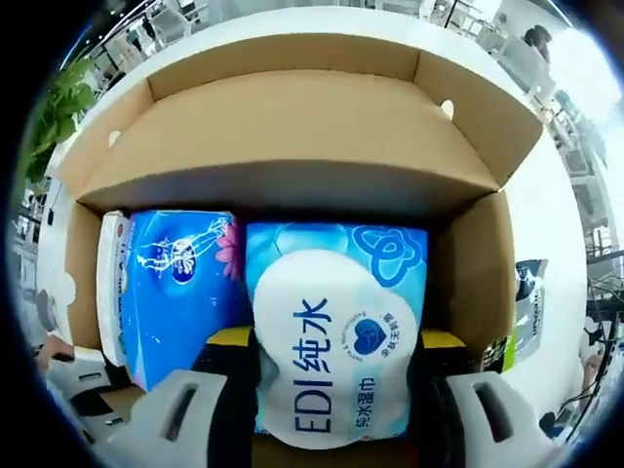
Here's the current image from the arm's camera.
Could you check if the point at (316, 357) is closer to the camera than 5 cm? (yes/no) No
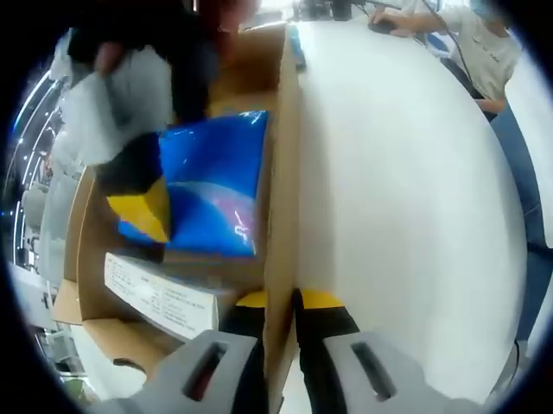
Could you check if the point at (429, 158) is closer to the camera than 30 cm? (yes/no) Yes
